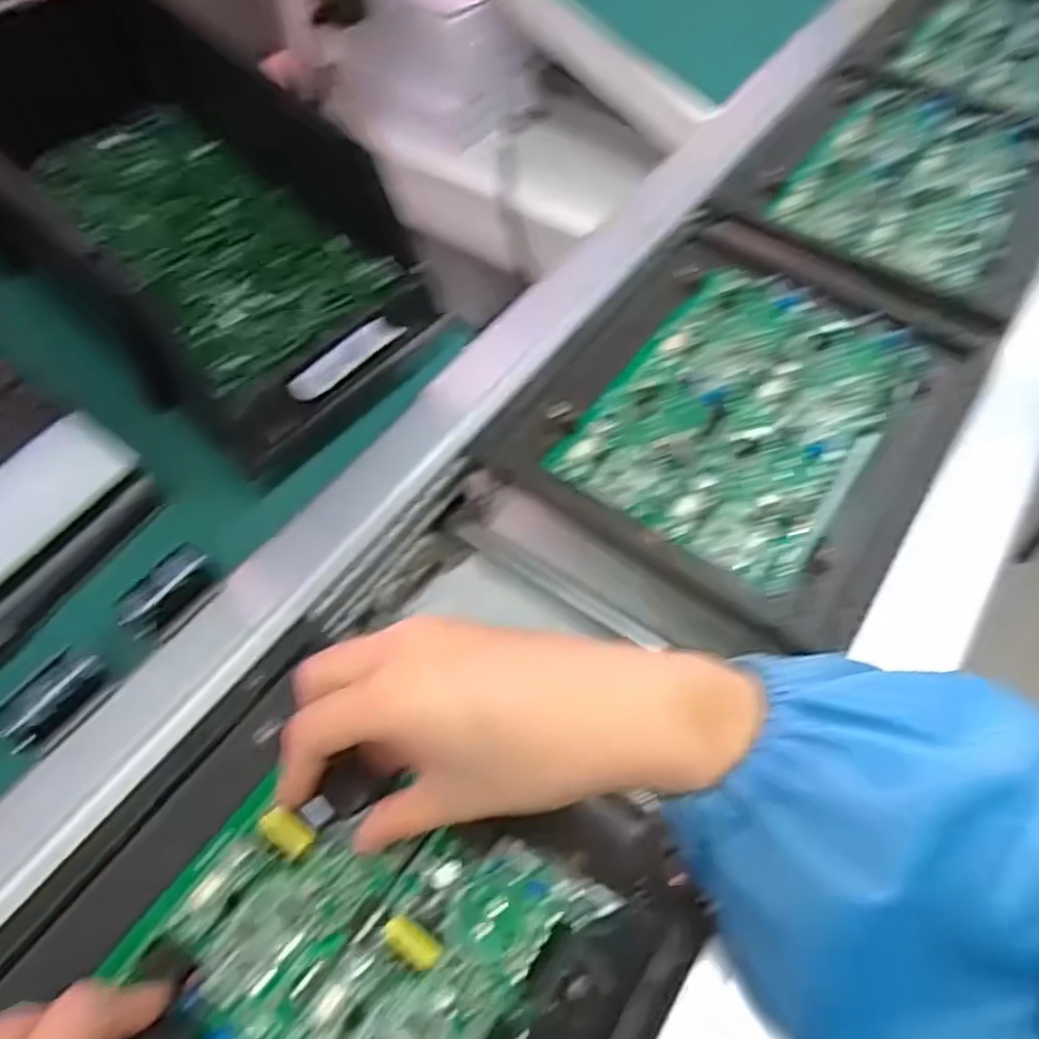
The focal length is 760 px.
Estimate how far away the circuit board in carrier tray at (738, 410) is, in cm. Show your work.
Endpoints: (810, 243), (624, 611)
Real span ≈ 25.6 cm
Span in pixels = sqrt((810 - 624)^2 + (611 - 243)^2) = 412 px
Depth = focal length * real span / span in pixels = 760 * 25.6 / 412 = 47.2 cm
